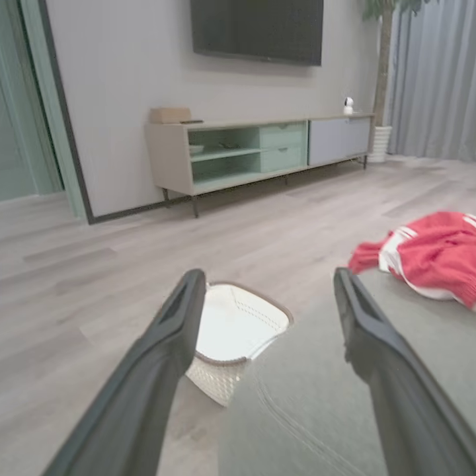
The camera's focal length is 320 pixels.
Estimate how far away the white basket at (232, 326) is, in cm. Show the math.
Physical span ≈ 25.2 cm
Edges: (191, 379), (258, 294)
Apparent span = √((258 − 191)² + (379 − 294)²) = 108 px
Distance = focal length × physical span / apparent span = 320 × 25.2 / 108 = 74.7 cm
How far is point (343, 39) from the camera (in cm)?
280.8
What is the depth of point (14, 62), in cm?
208.2
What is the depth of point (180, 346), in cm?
7.9
